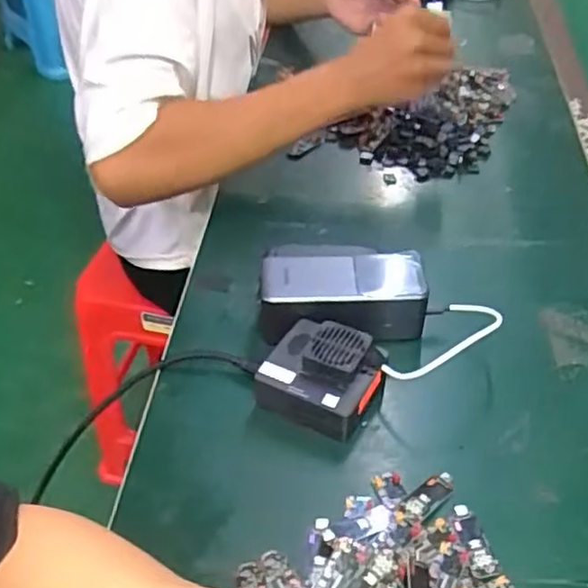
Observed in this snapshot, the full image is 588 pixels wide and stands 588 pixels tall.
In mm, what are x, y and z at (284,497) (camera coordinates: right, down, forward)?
(-5, 138, 422)

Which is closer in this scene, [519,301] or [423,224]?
[519,301]

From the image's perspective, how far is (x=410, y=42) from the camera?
2.153 feet

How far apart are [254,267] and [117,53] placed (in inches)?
8.88

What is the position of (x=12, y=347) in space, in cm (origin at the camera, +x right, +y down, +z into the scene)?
(-63.3, 13.4, 155.1)

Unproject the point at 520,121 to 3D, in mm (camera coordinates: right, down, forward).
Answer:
(282, -207, 812)

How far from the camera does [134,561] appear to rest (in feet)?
1.11

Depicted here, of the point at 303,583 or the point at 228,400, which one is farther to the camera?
the point at 228,400

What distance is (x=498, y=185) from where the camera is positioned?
70.1cm

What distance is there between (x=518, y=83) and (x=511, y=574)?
2.300 feet

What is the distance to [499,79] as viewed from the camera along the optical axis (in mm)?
841

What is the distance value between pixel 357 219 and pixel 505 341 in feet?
0.69

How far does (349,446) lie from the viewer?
0.46m

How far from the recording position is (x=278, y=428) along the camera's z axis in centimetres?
47.0

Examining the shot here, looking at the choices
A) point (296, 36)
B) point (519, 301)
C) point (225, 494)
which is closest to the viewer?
point (225, 494)

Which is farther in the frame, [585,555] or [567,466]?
[567,466]

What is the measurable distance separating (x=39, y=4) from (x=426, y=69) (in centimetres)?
180.7

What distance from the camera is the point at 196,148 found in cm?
65.1

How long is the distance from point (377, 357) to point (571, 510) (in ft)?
0.57

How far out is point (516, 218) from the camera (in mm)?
654

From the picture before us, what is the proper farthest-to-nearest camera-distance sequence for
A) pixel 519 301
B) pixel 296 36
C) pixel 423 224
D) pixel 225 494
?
pixel 296 36
pixel 423 224
pixel 519 301
pixel 225 494

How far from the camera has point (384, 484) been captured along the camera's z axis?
0.42 meters

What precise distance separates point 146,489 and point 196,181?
33.9 centimetres
